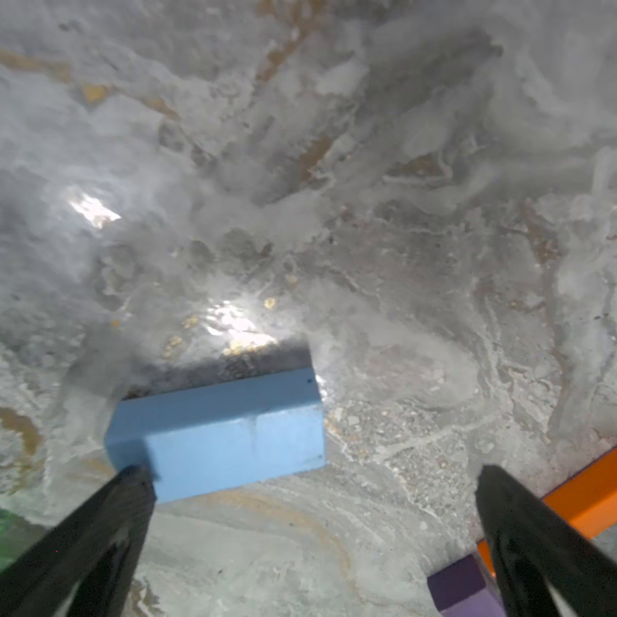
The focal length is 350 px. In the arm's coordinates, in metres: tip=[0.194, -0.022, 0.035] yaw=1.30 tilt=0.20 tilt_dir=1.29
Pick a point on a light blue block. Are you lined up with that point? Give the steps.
Light blue block: pixel (223, 435)
Going straight down, the gripper lands at: (304, 442)
Gap right in the image ≈ -0.024 m
Gap up in the image ≈ 0.008 m
Image right, in the arm's axes = (cos(yaw), sin(yaw)) = (cos(1.30), sin(1.30)) = (0.267, 0.964)
Image up, in the arm's axes = (-sin(yaw), cos(yaw)) = (-0.964, 0.267)
Move = gap right × image right + gap up × image up = -0.024 × (0.267, 0.964) + 0.008 × (-0.964, 0.267) = (-0.014, -0.021) m
Target = tip + move = (0.194, -0.022) + (-0.014, -0.021) = (0.180, -0.043) m
Distance to move = √((-0.014)² + (-0.021)²) = 0.025 m
Lined up (within 0.02 m)? 0.025 ≥ 0.02, so no
